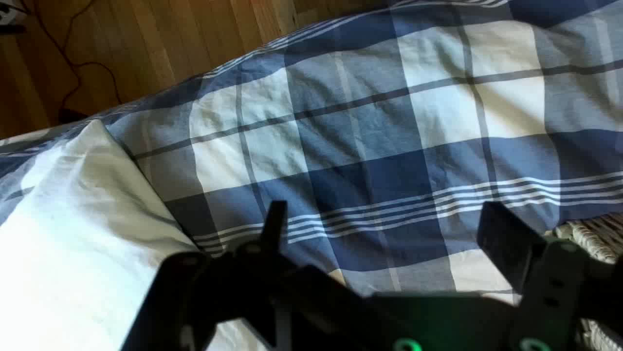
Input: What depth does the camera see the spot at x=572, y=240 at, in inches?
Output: 18.4 in or so.
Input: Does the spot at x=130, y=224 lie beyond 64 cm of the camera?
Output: no
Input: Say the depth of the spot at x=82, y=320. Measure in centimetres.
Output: Estimated at 48.9 cm.
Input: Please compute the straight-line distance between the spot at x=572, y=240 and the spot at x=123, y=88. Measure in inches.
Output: My estimate is 52.3 in.
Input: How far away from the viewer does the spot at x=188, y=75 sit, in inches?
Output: The camera is 47.3 in from the spot at x=188, y=75.
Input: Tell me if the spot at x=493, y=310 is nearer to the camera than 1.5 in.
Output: no
